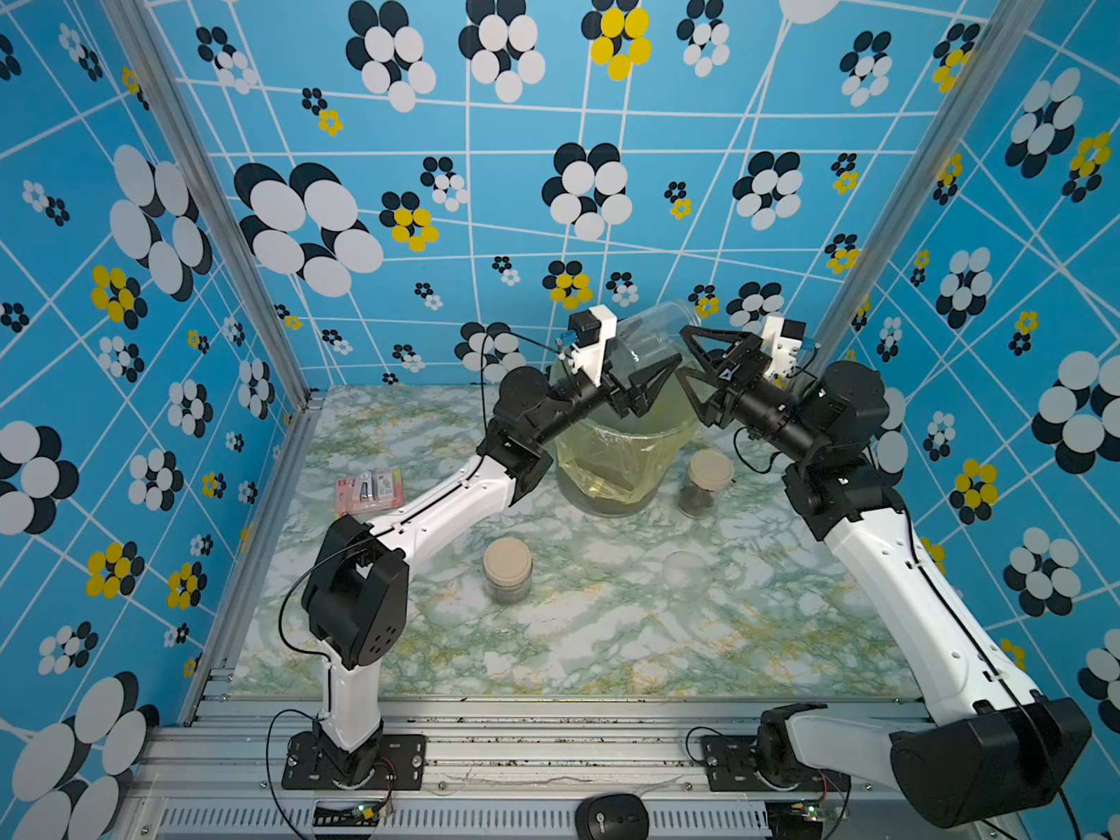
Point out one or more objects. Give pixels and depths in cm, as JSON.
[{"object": "pink card package", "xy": [371, 491], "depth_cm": 103.0}]
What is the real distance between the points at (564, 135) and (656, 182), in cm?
18.2
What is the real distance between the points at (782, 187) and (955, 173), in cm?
24.4
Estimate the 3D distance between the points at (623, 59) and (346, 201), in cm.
50.3
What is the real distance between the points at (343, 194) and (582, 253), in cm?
44.8
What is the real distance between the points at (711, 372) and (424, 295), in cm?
68.1
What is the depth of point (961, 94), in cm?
76.0
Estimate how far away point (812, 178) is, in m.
0.887
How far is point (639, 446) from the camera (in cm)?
79.2
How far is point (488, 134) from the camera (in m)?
0.838
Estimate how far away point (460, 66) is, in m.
0.769
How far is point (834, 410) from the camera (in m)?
0.505
